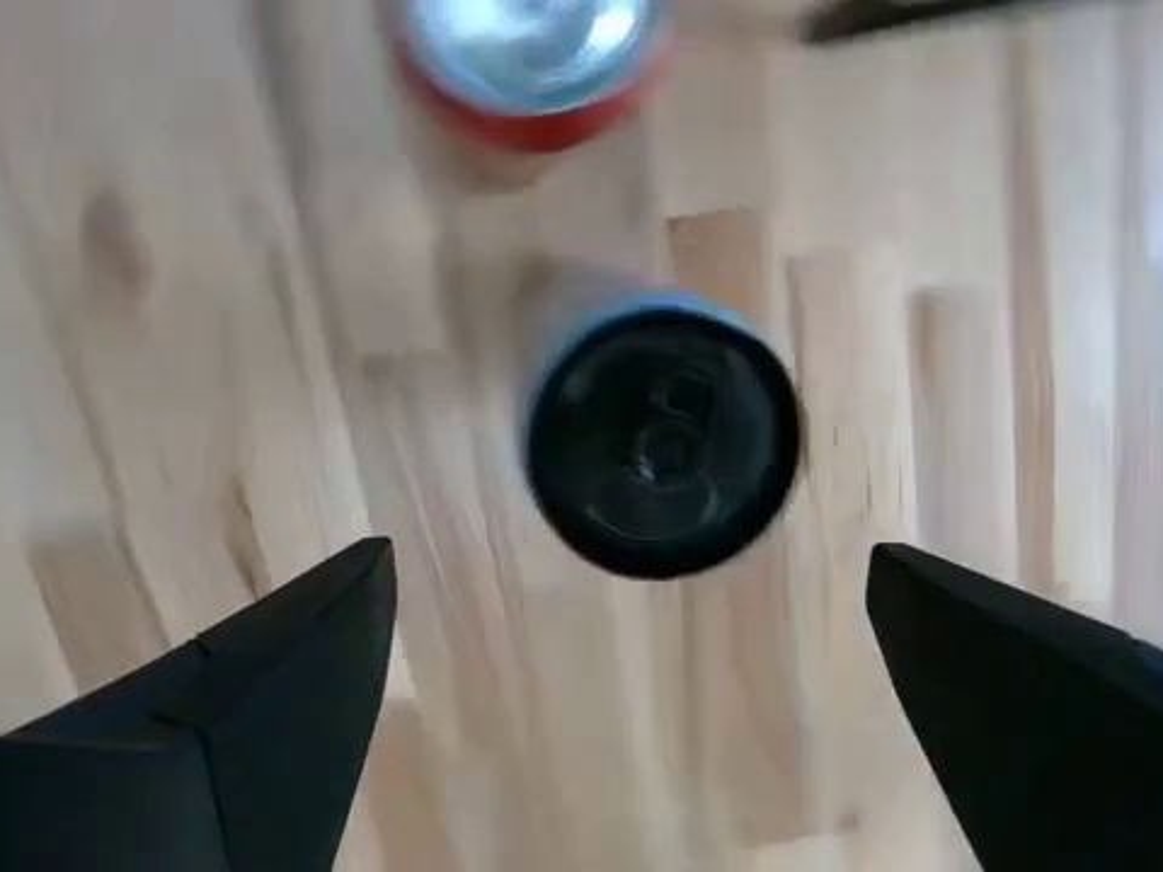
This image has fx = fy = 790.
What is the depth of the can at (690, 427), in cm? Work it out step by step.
Physical size ≈ 5.4 cm
Edges: (521, 419), (801, 433)
Size in the image = √((801 − 521)² + (433 − 419)²) = 280 px
Depth = focal length × physical size ÷ size in the image = 790 × 5.4 ÷ 280 = 15.2 cm
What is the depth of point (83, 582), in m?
0.305
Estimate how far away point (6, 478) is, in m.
0.292
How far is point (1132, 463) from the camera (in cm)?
33.5
